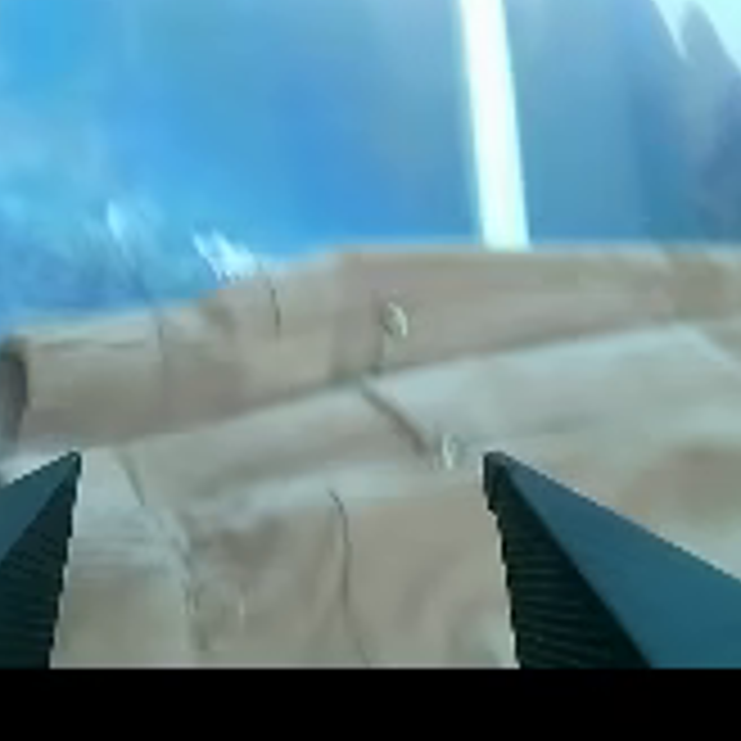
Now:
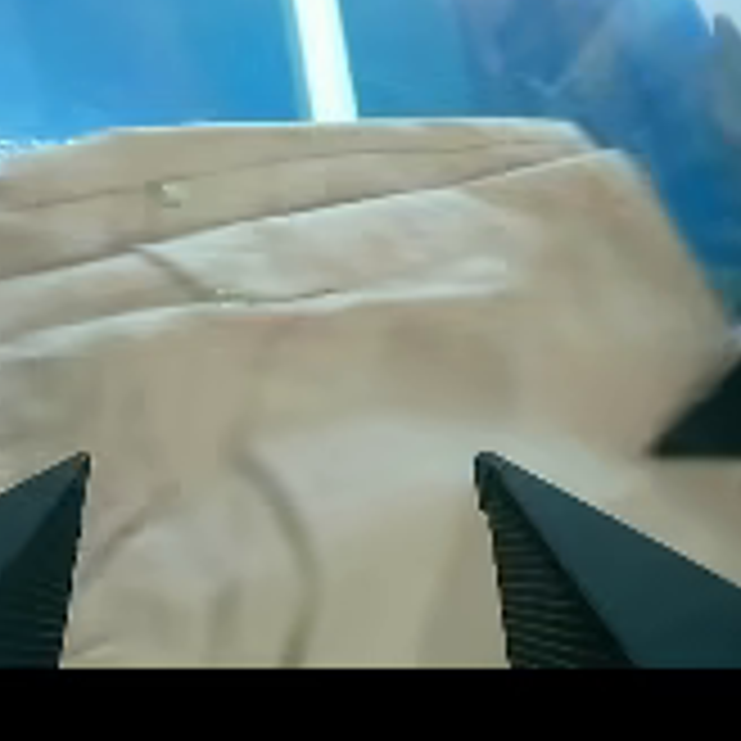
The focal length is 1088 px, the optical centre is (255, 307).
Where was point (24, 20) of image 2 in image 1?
[311, 139]
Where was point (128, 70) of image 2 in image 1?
[412, 199]
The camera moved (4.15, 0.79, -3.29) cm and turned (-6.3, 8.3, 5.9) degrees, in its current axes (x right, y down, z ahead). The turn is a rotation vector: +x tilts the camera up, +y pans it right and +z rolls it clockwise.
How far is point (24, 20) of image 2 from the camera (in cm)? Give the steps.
Match in image 1: (311, 139)
Lens distortion: small
Without the rotation = (311, 139) rotated by (6.3, -8.3, -5.9) degrees = (128, 16)
Disparity in x = 128 − 24 = 104 px
Pixels from centre = 128 − 255 = -127 px
Depth = (focal length × move right − pixels from centre × move ahead) ÷ disparity = (1088 × 4.15 − (-127) × (-3.29)) ÷ 104 = (4515.2 − 417.83) ÷ 104 = 4097.37 ÷ 104 = 39.4 cm
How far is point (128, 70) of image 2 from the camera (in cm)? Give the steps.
Match in image 1: (412, 199)
Lens distortion: small
Without the rotation = (412, 199) rotated by (6.3, -8.3, -5.9) degrees = (237, 70)
Disparity in x = 237 − 128 = 109 px
Pixels from centre = 237 − 255 = -18 px
Depth = (focal length × move right − pixels from centre × move ahead) ÷ disparity = (1088 × 4.15 − (-18) × (-3.29)) ÷ 109 = (4515.2 − 59.22) ÷ 109 = 4455.98 ÷ 109 = 40.9 cm
